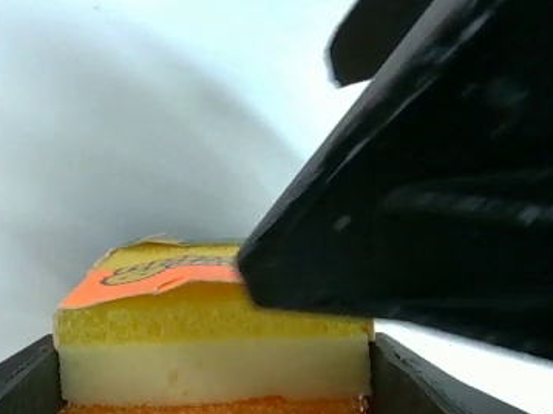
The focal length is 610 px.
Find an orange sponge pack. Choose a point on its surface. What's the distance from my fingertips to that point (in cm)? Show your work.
Where the fingertips would meet: pixel (214, 350), depth ~ 14.9 cm
Orange sponge pack: pixel (212, 391), depth ~ 13.4 cm
Forward = object depth - fingertip depth = 13.4 - 14.9 = -1.5 cm
Right of the fingertips ~ 0.0 cm
Down from the fingertips ~ 0.7 cm
Straight-line distance = sqrt(forward**2 + right**2 + down**2) = sqrt((-1.5)**2 + 0.0**2 + 0.7**2) = 1.7 cm
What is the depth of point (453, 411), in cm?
9.5
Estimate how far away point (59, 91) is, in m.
0.259
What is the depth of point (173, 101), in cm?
26.9
